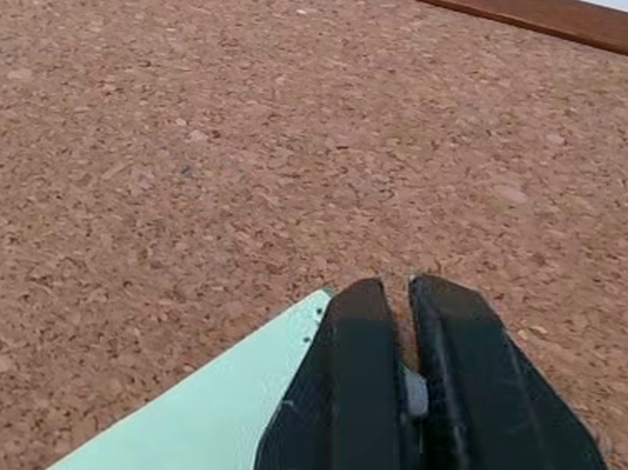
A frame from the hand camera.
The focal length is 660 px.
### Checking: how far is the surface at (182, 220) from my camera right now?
124 mm.

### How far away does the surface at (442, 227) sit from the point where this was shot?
122 mm.

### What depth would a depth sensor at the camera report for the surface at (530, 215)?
123 mm.

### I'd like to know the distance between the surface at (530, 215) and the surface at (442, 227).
17 mm.

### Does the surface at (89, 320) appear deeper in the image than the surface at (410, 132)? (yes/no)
No.

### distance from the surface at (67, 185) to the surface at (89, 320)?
35 mm.

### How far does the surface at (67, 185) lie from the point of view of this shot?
132 mm.

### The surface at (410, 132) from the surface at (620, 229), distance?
47 mm.

